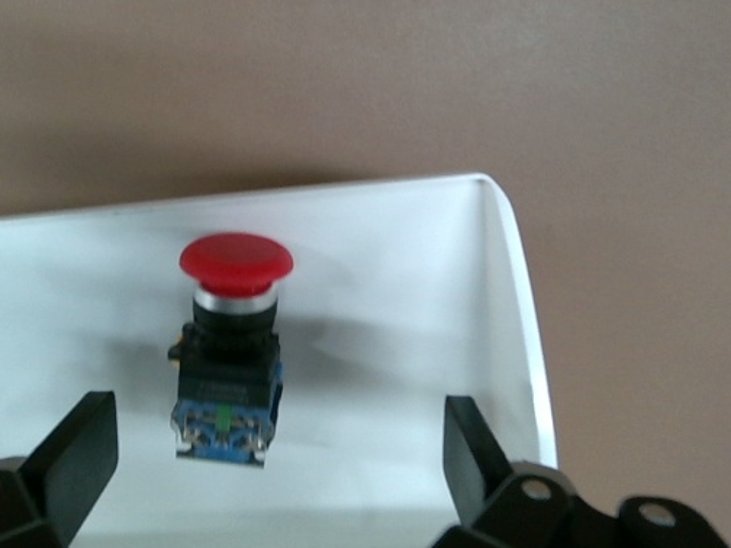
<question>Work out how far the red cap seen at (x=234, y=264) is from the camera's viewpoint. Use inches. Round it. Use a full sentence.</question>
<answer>The estimated depth of the red cap seen at (x=234, y=264) from the camera is 8 in.</answer>
